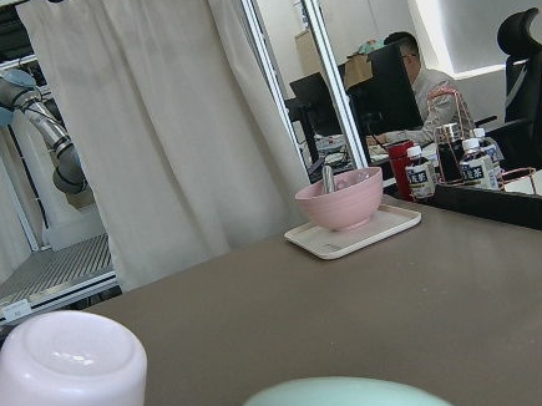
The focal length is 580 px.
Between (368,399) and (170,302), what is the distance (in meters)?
1.063

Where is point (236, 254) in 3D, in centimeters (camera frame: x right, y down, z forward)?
(-8.0, 12.0, 134.0)

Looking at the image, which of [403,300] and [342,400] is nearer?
[342,400]

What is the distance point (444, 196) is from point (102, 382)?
38.90 inches

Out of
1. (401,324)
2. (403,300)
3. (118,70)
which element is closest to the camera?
(401,324)

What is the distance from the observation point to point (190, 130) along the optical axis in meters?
1.938

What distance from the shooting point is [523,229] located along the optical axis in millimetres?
877

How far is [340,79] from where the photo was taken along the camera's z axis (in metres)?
1.409

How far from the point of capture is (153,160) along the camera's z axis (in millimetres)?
1932

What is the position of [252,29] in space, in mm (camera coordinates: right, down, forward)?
(-63, -592, 1953)

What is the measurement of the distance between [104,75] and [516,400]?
1711 mm

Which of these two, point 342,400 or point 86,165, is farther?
point 86,165

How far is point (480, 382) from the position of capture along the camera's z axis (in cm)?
53.6

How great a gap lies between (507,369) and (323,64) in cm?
99.8

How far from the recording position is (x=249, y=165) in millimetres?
1978

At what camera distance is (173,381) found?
775 millimetres

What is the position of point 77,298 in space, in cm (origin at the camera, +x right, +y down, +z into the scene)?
(-65.7, 32.4, 199.3)

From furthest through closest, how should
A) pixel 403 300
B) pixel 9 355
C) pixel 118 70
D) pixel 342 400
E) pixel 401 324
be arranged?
1. pixel 118 70
2. pixel 403 300
3. pixel 401 324
4. pixel 9 355
5. pixel 342 400

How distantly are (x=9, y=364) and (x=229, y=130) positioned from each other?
1760 mm

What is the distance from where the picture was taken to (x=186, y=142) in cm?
193.0

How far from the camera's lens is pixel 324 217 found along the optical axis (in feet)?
3.927

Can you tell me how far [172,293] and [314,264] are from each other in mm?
324
